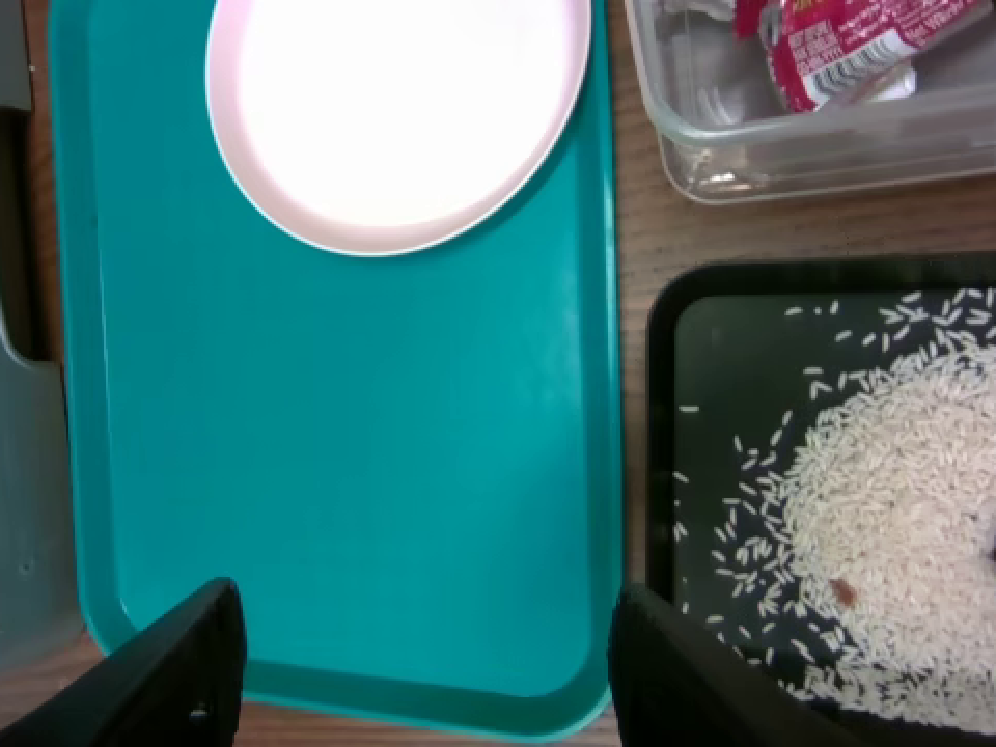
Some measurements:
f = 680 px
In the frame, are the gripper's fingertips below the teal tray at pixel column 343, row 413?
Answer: Yes.
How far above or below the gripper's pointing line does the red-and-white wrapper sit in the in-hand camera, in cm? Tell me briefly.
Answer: About 7.9 cm up.
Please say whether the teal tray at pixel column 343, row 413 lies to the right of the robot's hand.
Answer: no
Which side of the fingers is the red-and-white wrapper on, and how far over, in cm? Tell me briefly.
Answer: Something like 13.4 cm right.
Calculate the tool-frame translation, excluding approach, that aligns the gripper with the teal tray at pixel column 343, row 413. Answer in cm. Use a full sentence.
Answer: It's 4.2 cm left and 8.9 cm down in the gripper's frame.
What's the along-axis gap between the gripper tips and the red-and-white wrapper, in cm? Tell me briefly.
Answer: Around 16.9 cm forward.
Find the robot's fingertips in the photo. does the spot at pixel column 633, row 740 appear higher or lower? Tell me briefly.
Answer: The spot at pixel column 633, row 740 is lower in the photo.
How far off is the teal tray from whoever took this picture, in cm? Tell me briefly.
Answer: Around 33.9 cm.
